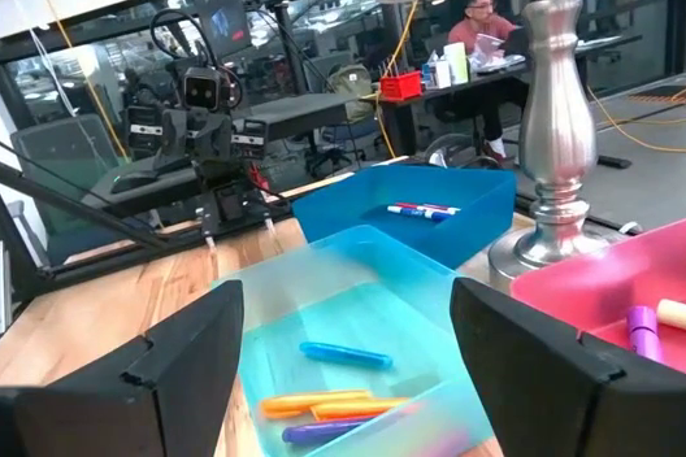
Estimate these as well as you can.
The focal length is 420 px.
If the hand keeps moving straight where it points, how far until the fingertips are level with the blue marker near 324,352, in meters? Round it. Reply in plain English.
The forward offset of the blue marker near 324,352 from the gripper's fingertips along the approach axis is 0.22 m.
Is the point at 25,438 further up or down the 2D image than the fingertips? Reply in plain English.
In the 2D image, the point at 25,438 appears further down.
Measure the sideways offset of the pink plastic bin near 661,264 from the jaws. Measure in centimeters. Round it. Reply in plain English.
The side offset from the fingertips to the pink plastic bin near 661,264 works out to 26 cm right.
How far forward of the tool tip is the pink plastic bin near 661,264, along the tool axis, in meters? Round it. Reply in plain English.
The pink plastic bin near 661,264 lies ahead of the gripper tips, along the gripper axis, by 0.20 m.
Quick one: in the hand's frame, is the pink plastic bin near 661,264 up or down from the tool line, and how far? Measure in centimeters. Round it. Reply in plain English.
The up/down move of the end effector in its own frame that lines it up with the pink plastic bin near 661,264 is 9 cm down.
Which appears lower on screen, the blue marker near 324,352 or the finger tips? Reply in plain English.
In the image, the blue marker near 324,352 appears lower than the finger tips.
